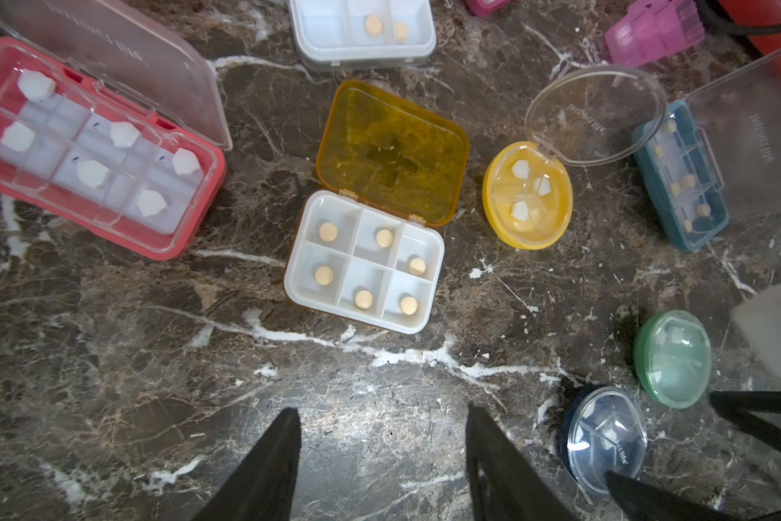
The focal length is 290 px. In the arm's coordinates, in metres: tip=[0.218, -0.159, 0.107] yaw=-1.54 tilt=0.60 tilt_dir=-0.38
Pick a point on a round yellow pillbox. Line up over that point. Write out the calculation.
Round yellow pillbox: at (527, 193)
Where the gripper would land: (340, 355)
Offset right in the image ≈ 0.142 m
Offset up in the image ≈ 0.108 m
Image right, in the arm's axes = (cos(yaw), sin(yaw)) = (cos(-1.54), sin(-1.54)) = (0.031, -1.000)
Image up, in the arm's axes = (-sin(yaw), cos(yaw)) = (1.000, 0.031)
Move = offset right × image right + offset up × image up = 0.142 × (0.031, -1.000) + 0.108 × (1.000, 0.031) = (0.112, -0.139) m
Goal = tip + move = (0.218, -0.159) + (0.112, -0.139) = (0.330, -0.298) m
Distance to move = √(0.112² + (-0.139)²) = 0.179 m
Lined up to begin with (within 0.02 m)? 0.179 ≥ 0.02, so no
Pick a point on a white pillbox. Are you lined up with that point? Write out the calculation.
White pillbox: at (364, 262)
Where the gripper would land: (340, 355)
Offset right in the image ≈ 0.015 m
Offset up in the image ≈ 0.057 m
Image right, in the arm's axes = (cos(yaw), sin(yaw)) = (cos(-1.54), sin(-1.54)) = (0.031, -1.000)
Image up, in the arm's axes = (-sin(yaw), cos(yaw)) = (1.000, 0.031)
Move = offset right × image right + offset up × image up = 0.015 × (0.031, -1.000) + 0.057 × (1.000, 0.031) = (0.057, -0.013) m
Goal = tip + move = (0.218, -0.159) + (0.057, -0.013) = (0.275, -0.172) m
Distance to move = √(0.057² + (-0.013)²) = 0.058 m
Lined up (within 0.02 m)? 0.058 ≥ 0.02, so no
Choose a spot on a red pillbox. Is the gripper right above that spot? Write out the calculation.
Red pillbox: at (94, 153)
Where the gripper would land: (340, 355)
Offset right in the image ≈ -0.133 m
Offset up in the image ≈ 0.110 m
Image right, in the arm's axes = (cos(yaw), sin(yaw)) = (cos(-1.54), sin(-1.54)) = (0.031, -1.000)
Image up, in the arm's axes = (-sin(yaw), cos(yaw)) = (1.000, 0.031)
Move = offset right × image right + offset up × image up = -0.133 × (0.031, -1.000) + 0.110 × (1.000, 0.031) = (0.106, 0.136) m
Goal = tip + move = (0.218, -0.159) + (0.106, 0.136) = (0.324, -0.023) m
Distance to move = √(0.106² + 0.136²) = 0.172 m
Lined up (within 0.02 m)? 0.172 ≥ 0.02, so no
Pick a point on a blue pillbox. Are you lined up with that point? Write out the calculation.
Blue pillbox: at (680, 176)
Where the gripper would land: (340, 355)
Offset right in the image ≈ 0.305 m
Offset up in the image ≈ 0.132 m
Image right, in the arm's axes = (cos(yaw), sin(yaw)) = (cos(-1.54), sin(-1.54)) = (0.031, -1.000)
Image up, in the arm's axes = (-sin(yaw), cos(yaw)) = (1.000, 0.031)
Move = offset right × image right + offset up × image up = 0.305 × (0.031, -1.000) + 0.132 × (1.000, 0.031) = (0.141, -0.301) m
Goal = tip + move = (0.218, -0.159) + (0.141, -0.301) = (0.359, -0.460) m
Distance to move = √(0.141² + (-0.301)²) = 0.332 m
Lined up (within 0.02 m)? 0.332 ≥ 0.02, so no
